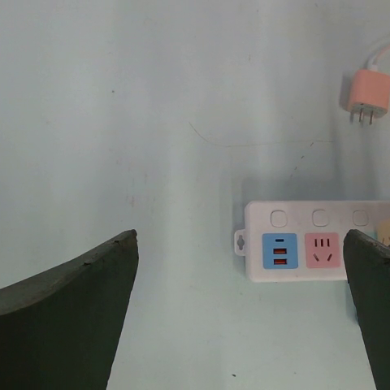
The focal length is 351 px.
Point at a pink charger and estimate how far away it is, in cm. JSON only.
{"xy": [366, 94], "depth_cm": 38.6}
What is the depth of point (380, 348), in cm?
11.0
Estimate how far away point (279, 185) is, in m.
0.382
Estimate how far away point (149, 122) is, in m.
0.385
